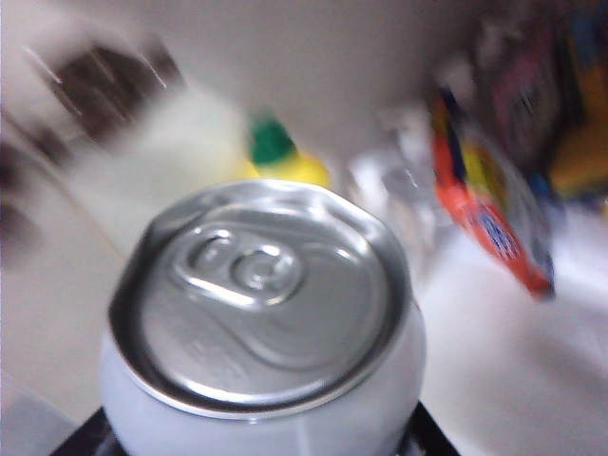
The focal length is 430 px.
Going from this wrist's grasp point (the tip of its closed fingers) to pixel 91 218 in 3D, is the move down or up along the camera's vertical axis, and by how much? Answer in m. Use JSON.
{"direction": "up", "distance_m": 0.041}

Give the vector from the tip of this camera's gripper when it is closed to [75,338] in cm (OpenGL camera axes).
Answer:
(-10.9, -1.9, -12.3)

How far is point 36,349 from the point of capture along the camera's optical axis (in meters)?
0.203

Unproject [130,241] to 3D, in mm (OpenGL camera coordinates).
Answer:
(-95, -8, -229)

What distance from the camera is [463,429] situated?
334 mm

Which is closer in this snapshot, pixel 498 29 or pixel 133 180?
pixel 133 180

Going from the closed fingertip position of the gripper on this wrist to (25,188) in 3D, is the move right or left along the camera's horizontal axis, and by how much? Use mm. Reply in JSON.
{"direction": "left", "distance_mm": 107}

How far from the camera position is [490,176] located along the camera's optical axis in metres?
0.353

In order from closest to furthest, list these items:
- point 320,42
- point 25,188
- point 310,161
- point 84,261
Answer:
point 25,188 < point 84,261 < point 310,161 < point 320,42

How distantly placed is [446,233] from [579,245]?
0.413ft

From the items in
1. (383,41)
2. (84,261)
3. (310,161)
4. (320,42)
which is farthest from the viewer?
(383,41)

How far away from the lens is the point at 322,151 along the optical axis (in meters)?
0.348

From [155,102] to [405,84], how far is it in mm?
286

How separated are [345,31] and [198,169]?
16.9 centimetres

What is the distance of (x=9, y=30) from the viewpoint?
16.0cm

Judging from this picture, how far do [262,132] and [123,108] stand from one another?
0.249ft

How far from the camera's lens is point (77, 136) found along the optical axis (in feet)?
0.620

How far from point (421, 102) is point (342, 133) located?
4.55 inches

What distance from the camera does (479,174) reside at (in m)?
0.345

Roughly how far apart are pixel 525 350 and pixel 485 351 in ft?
0.105

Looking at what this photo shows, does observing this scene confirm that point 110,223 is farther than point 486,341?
No

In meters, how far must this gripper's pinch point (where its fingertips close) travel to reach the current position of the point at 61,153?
0.148

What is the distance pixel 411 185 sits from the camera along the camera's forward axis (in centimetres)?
39.5

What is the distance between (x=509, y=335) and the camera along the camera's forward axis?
14.97 inches

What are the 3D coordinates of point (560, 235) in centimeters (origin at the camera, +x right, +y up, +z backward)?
(25.2, -0.8, -43.7)

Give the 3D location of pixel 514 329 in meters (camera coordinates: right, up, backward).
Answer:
(0.181, -0.090, -0.384)

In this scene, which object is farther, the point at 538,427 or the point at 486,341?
the point at 486,341
